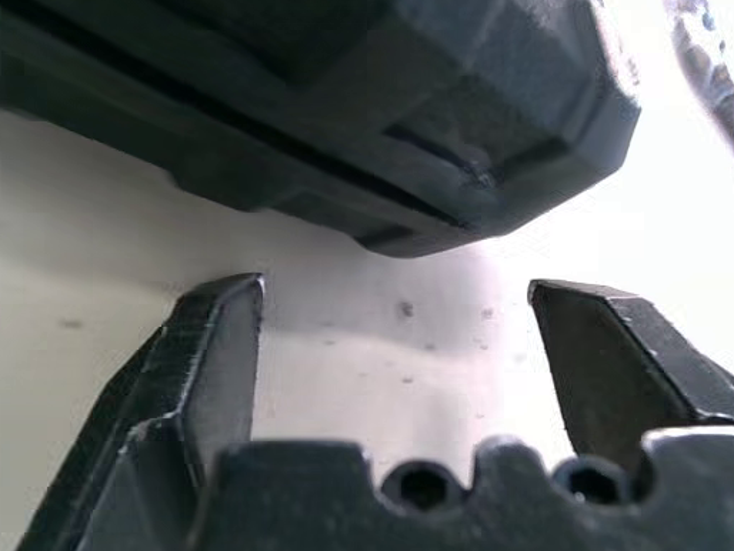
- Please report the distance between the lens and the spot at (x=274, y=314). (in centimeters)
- I'd estimate 10.7 cm.
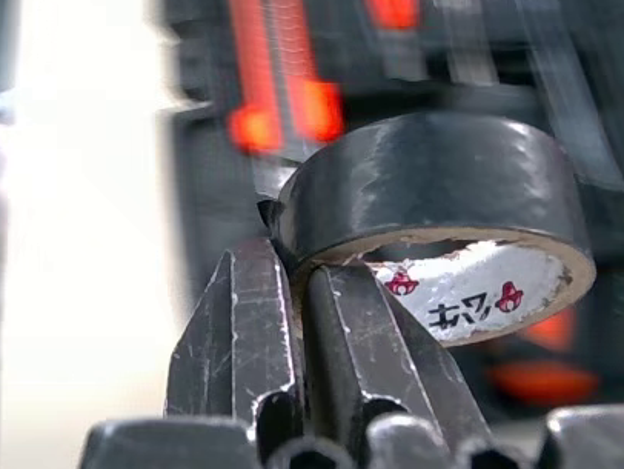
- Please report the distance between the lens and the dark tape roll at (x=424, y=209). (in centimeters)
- I'd estimate 8.2 cm.
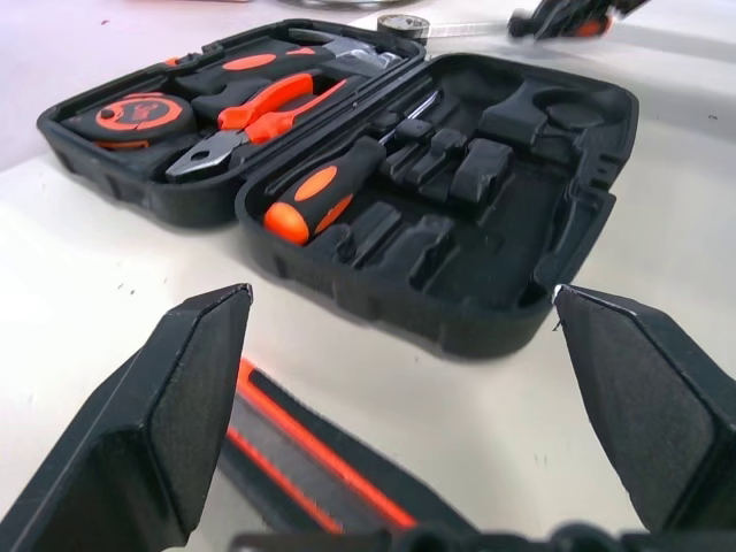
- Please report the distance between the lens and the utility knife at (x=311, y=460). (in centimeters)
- I'd estimate 12.7 cm.
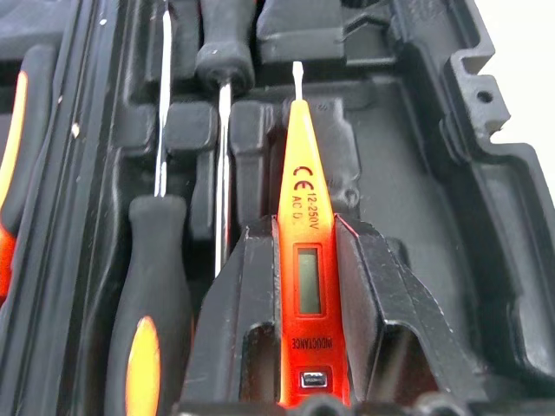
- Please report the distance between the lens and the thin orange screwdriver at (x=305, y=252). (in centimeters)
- I'd estimate 9.1 cm.
